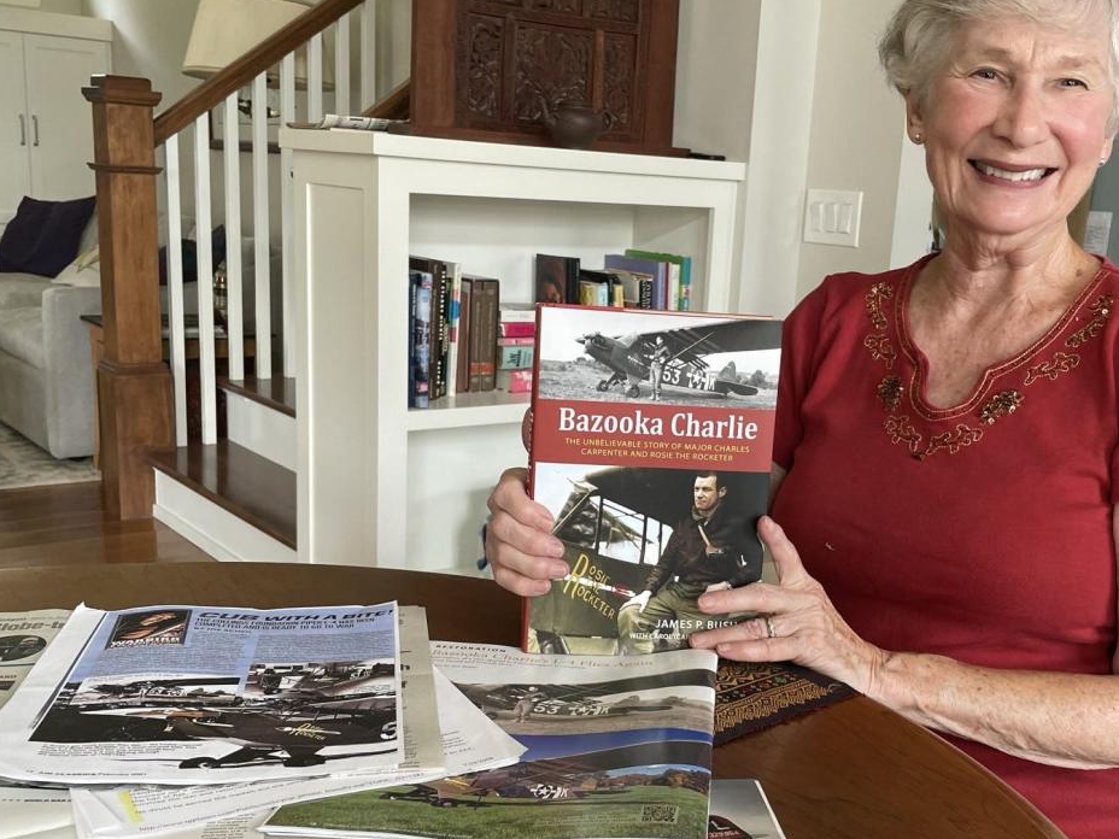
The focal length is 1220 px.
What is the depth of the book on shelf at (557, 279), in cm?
289.1
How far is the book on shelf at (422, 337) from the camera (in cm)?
258.6
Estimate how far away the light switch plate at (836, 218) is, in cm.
278.5
